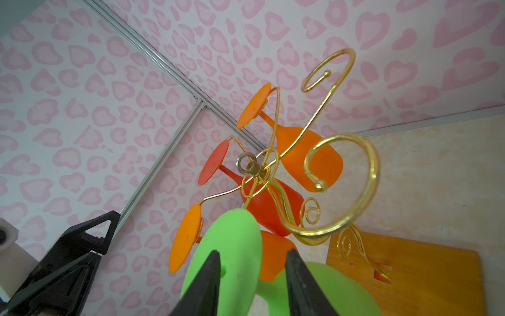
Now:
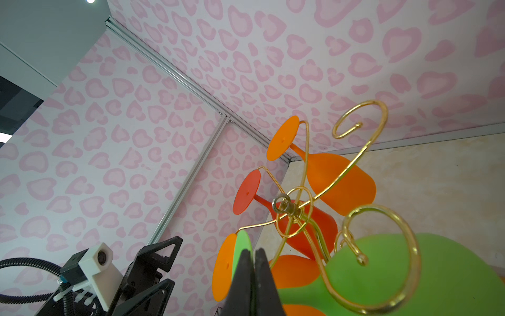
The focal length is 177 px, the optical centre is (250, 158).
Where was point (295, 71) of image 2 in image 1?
[273, 53]
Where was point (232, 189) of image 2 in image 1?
hidden
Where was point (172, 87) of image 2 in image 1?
[142, 63]
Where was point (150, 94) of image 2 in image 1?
[116, 68]
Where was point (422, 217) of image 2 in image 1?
[382, 199]
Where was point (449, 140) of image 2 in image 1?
[408, 130]
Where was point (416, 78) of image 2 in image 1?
[383, 66]
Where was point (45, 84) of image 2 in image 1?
out of view
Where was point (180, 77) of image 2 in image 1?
[152, 53]
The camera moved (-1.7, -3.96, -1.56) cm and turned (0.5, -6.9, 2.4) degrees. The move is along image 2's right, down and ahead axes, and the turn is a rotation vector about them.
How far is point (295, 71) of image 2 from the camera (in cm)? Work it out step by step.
Same point in image 1: (273, 53)
Lens distortion: small, but non-square pixels can throw off triangulation
Depth: about 49.0 cm
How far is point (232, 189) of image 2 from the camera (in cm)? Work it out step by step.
Same point in image 1: hidden, so can't triangulate
Depth: about 85.8 cm
